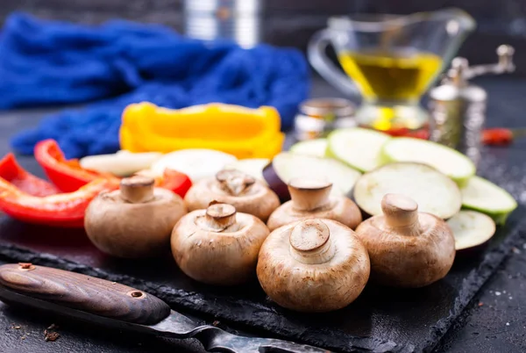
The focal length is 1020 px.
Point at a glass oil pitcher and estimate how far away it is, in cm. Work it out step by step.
Pixel: (390, 61)
Endpoints: (327, 79), (474, 26)
Apparent span = sqrt((474 - 327)^2 + (79 - 26)^2) = 156 px
Physical span: about 12.3 cm
Distance from the camera = focal length * physical span / apparent span = 1020 * 12.3 / 156 = 80.4 cm
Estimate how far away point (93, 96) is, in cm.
89.0
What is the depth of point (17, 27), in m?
0.909
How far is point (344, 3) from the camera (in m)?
1.041
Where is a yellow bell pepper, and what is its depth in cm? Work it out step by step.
Pixel: (202, 130)
Endpoints: (121, 126), (284, 135)
Apparent span = sqrt((284 - 121)^2 + (135 - 126)^2) = 163 px
Physical span: about 11.1 cm
Distance from the camera = focal length * physical span / apparent span = 1020 * 11.1 / 163 = 69.5 cm
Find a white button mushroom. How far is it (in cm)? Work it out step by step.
Pixel: (313, 265)
Endpoints: (258, 266), (369, 265)
Apparent span = sqrt((369 - 258)^2 + (266 - 265)^2) = 111 px
Physical span: about 5.2 cm
Distance from the camera = focal length * physical span / apparent span = 1020 * 5.2 / 111 = 47.8 cm
